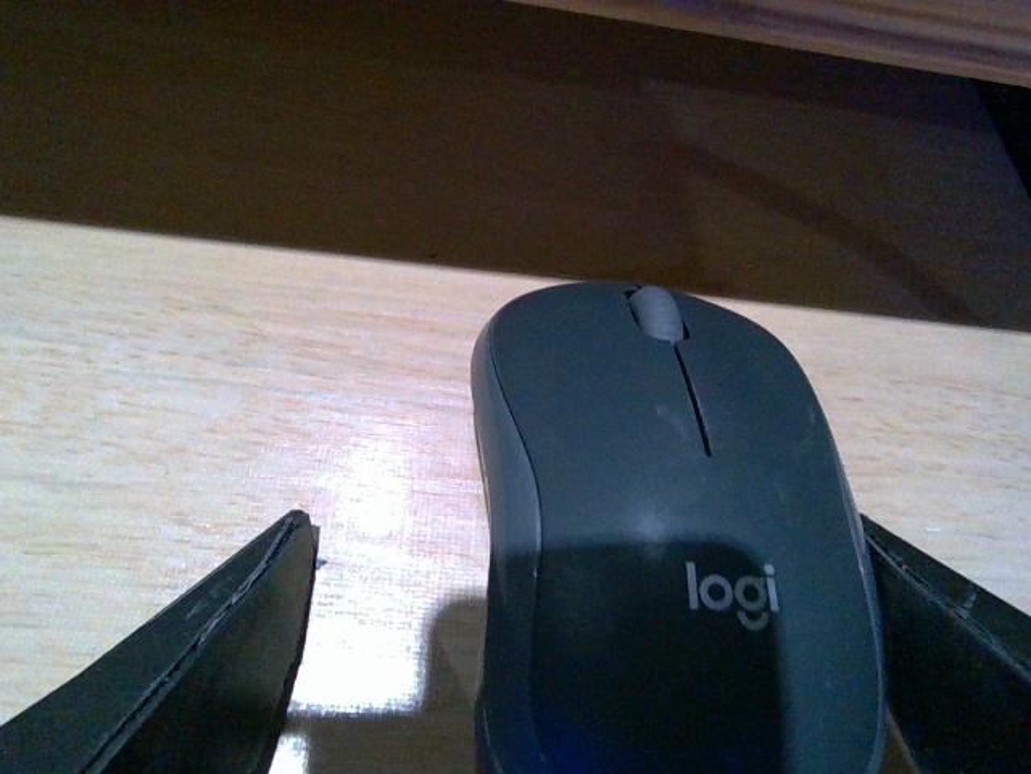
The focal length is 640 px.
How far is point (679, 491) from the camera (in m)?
0.083
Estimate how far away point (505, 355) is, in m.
0.101
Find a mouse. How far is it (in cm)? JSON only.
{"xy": [685, 616], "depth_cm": 7.5}
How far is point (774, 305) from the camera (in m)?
0.142
